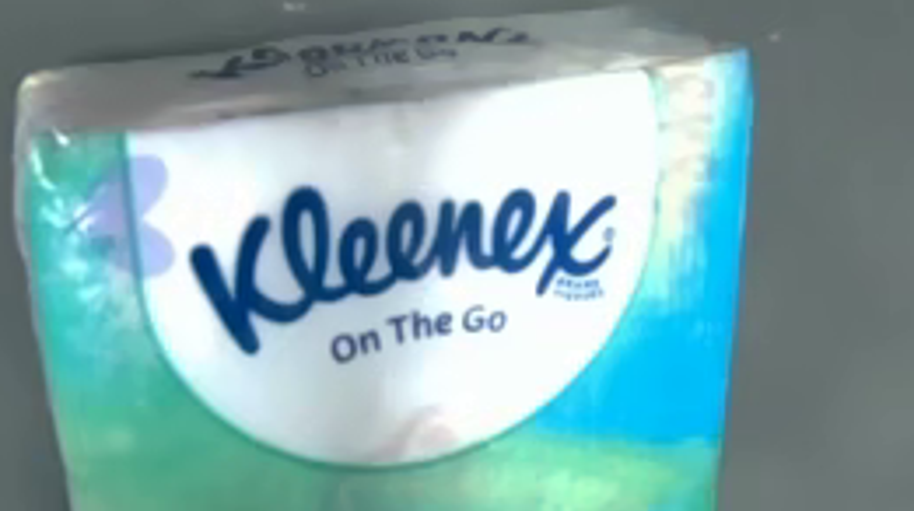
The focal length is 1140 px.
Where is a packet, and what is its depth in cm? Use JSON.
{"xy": [386, 232], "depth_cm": 7.1}
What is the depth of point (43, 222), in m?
0.067
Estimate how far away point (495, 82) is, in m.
0.072
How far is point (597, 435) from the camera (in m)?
0.080
